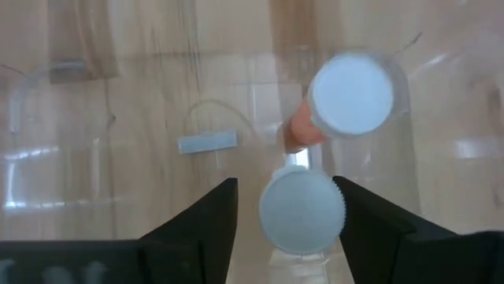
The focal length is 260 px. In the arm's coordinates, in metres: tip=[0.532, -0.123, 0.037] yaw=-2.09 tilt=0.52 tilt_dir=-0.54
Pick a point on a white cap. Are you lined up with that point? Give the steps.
White cap: at (302, 203)
Spot straight below the gripper: (278, 186)
Error right in the image ≈ 0.004 m
Error up in the image ≈ -0.005 m
Image right, in the arm's axes = (cos(yaw), sin(yaw)) = (cos(-2.09), sin(-2.09)) = (-0.496, -0.868)
Image up, in the arm's axes = (-sin(yaw), cos(yaw)) = (0.868, -0.496)
Move = error right * image right + error up * image up = 0.004 * (-0.496, -0.868) + (-0.005) * (0.868, -0.496) = (-0.006, -0.001) m
New position = tip + move = (0.532, -0.123) + (-0.006, -0.001) = (0.526, -0.124) m
Length of the move = sqrt((-0.006)^2 + (-0.001)^2) = 0.006 m
Lined up (within 0.02 m)? 0.006 < 0.02, so yes
